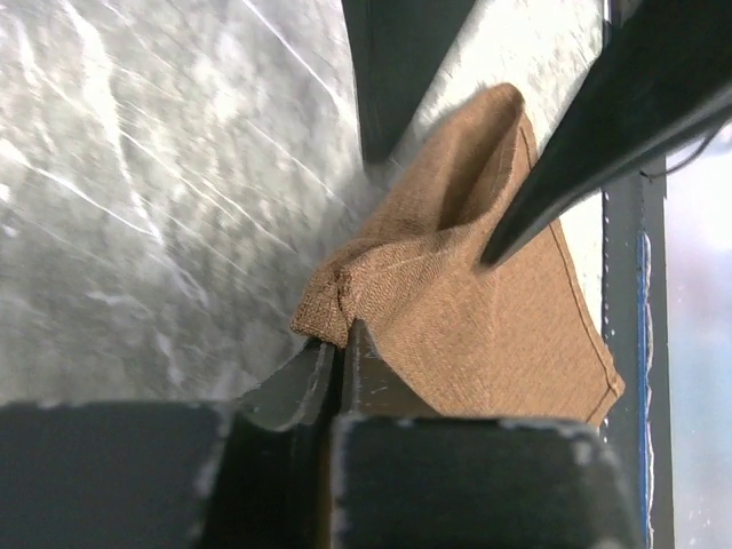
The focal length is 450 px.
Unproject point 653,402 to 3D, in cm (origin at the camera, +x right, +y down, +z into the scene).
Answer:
(24.7, 10.7, 37.8)

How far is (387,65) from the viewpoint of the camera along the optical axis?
0.111 metres

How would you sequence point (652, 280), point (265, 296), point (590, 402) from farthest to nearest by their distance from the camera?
point (652, 280) → point (590, 402) → point (265, 296)

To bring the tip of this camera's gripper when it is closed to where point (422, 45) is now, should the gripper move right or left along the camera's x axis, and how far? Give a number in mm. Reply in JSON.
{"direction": "right", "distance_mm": 21}

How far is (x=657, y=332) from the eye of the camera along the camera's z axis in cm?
39.6

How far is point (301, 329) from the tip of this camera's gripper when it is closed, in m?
0.029

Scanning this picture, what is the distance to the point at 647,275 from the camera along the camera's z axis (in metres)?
0.393

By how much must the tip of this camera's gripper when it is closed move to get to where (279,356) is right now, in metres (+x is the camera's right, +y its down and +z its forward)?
(-0.028, 0.013, 0.028)

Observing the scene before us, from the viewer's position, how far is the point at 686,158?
19.84 inches

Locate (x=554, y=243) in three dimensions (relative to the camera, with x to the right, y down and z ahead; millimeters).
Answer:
(128, -23, 301)

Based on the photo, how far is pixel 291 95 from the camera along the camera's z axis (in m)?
0.192

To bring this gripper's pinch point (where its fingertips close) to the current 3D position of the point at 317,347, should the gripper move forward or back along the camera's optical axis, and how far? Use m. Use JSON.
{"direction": "back", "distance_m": 0.035}

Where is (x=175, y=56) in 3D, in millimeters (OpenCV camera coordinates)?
(-69, -81, 163)

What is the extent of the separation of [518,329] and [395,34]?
208 mm

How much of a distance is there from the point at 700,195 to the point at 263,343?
57.4 centimetres

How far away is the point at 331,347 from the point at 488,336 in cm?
15.2

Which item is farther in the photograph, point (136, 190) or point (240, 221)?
point (240, 221)

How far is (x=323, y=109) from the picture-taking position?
0.201 m

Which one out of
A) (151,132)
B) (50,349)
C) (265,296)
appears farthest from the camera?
(265,296)

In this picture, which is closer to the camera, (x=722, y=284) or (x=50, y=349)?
(x=50, y=349)

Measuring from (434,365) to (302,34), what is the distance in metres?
0.165

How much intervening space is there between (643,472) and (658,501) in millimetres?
36

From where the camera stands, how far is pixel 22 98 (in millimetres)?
134

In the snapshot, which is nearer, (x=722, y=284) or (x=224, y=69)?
(x=224, y=69)

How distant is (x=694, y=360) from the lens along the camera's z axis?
0.451 meters

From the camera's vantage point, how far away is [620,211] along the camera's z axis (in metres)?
0.381

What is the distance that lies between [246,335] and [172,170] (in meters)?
0.065
